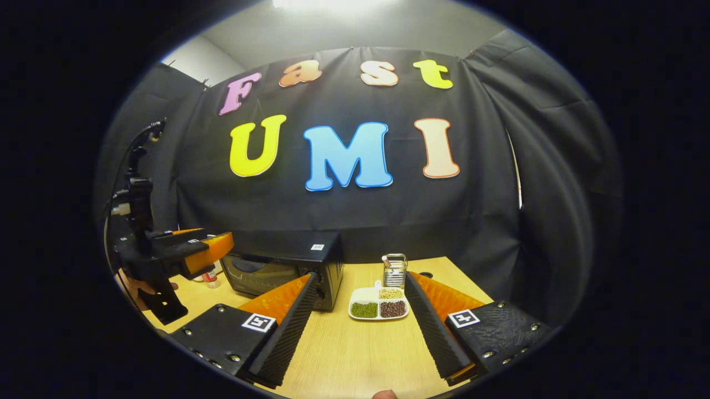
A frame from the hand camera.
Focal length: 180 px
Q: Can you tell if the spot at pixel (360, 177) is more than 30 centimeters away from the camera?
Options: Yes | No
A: Yes
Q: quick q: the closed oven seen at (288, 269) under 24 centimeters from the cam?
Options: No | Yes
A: No
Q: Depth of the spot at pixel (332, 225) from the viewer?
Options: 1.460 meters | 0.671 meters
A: 0.671 meters
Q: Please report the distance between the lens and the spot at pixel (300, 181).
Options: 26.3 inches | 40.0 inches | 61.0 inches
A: 26.3 inches
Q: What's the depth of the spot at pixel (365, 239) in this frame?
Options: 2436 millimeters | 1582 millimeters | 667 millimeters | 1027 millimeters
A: 667 millimeters
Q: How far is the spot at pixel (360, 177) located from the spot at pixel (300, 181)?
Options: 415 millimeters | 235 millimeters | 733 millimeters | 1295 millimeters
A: 235 millimeters
